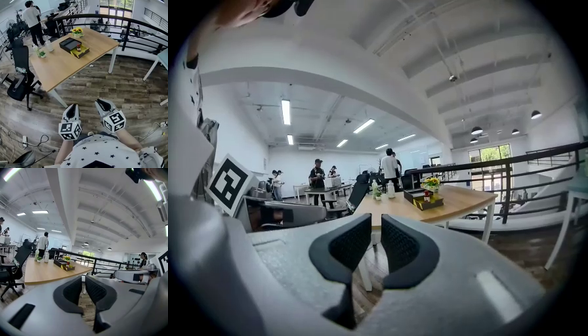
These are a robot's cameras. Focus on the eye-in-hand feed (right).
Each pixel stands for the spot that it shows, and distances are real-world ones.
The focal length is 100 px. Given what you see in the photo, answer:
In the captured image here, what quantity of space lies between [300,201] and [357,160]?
3912mm

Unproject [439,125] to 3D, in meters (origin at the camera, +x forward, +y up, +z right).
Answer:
(3.756, 1.812, 2.724)

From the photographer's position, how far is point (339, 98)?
254.7 centimetres

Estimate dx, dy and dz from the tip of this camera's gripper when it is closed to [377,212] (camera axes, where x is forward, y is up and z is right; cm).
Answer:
(62.1, -29.8, 0.6)

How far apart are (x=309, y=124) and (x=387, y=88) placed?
3.88 meters

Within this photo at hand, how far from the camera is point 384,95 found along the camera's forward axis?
1.43m

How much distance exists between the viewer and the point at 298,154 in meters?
4.92

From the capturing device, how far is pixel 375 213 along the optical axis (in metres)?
0.71

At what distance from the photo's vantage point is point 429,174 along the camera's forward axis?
2.72 metres

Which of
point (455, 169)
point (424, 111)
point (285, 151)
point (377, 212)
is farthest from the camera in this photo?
point (285, 151)

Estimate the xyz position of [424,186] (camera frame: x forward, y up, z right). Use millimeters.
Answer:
(1076, -221, 545)

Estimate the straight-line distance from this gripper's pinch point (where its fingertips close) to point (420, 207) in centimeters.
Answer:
68.1

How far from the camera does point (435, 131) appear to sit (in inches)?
123.09

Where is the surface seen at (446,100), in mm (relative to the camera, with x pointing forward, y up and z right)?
(3223, 2797, 2926)

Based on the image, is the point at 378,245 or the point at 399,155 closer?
the point at 378,245

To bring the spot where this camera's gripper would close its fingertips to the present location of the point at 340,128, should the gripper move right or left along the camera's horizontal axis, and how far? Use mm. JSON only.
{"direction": "left", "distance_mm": 1871}

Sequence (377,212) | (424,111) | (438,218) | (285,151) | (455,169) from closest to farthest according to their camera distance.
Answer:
(438,218) < (377,212) < (455,169) < (424,111) < (285,151)

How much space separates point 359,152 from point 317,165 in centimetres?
393.8

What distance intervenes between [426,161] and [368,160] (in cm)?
363.0

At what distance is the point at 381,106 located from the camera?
153.3 cm

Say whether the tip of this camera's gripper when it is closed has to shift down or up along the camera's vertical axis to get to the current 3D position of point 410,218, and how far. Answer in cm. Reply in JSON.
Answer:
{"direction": "down", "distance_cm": 26.6}

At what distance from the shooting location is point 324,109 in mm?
2986

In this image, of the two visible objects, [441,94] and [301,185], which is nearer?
[441,94]

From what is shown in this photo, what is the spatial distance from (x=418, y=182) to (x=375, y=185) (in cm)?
96.6

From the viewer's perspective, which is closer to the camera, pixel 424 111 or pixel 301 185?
pixel 424 111

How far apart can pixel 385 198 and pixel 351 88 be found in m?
1.44

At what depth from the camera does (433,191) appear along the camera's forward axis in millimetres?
1018
